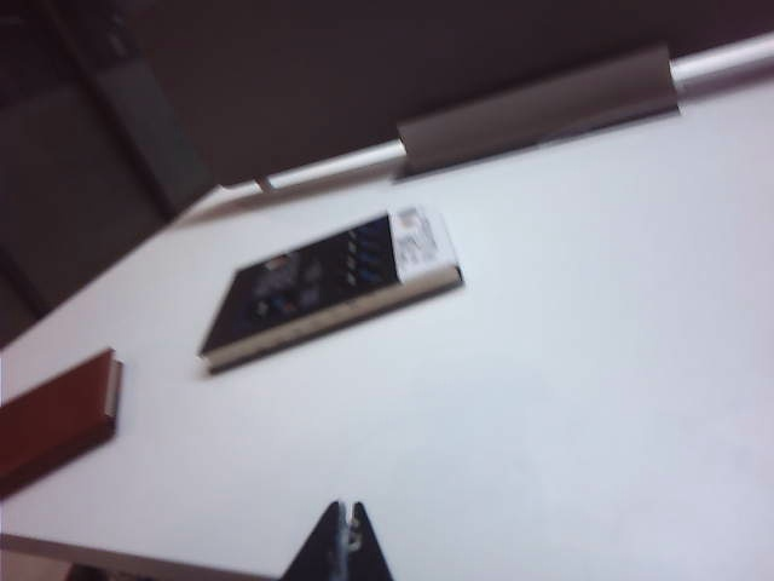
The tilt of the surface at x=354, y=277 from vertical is 89 deg.
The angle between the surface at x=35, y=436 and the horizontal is 2 deg.
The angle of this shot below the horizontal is 27 deg.
